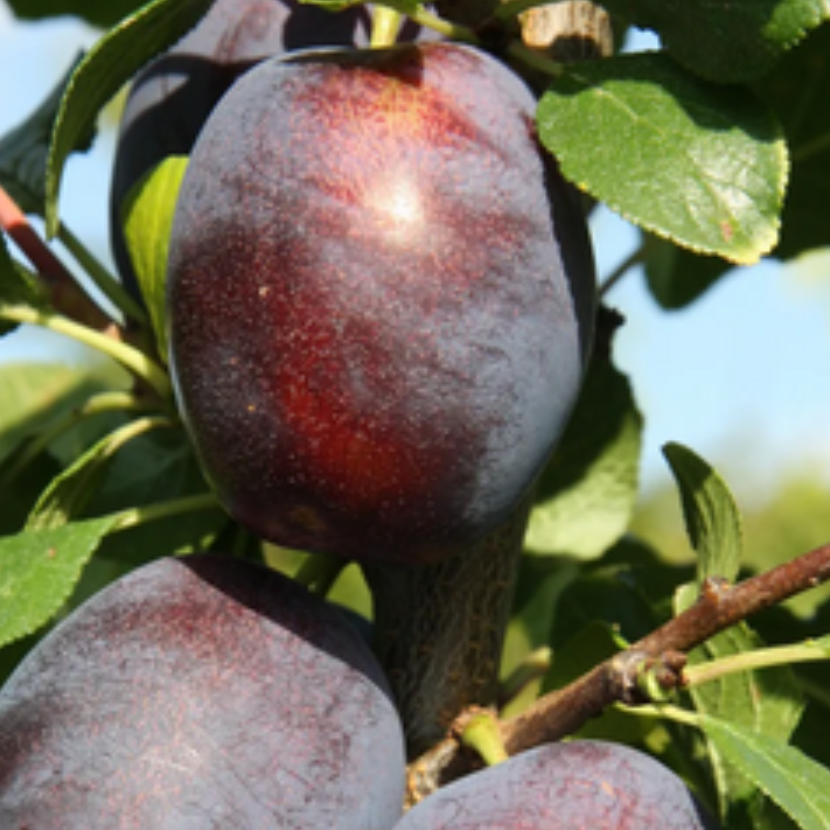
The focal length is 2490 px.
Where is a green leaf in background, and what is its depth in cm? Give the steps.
Pixel: (670, 152)
Edges: (551, 85), (779, 211)
Span in pixels = √((779 - 551)² + (211 - 85)²) = 260 px
Real span ≈ 2.6 cm
Depth = focal length · real span / span in pixels = 2490 · 2.6 / 260 = 24.9 cm
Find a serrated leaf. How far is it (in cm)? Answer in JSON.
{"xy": [141, 50], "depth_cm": 26.8}
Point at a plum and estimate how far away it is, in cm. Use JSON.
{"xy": [173, 828], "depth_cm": 24.3}
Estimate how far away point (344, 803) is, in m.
0.252
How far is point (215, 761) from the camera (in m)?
0.246
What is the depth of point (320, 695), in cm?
25.4
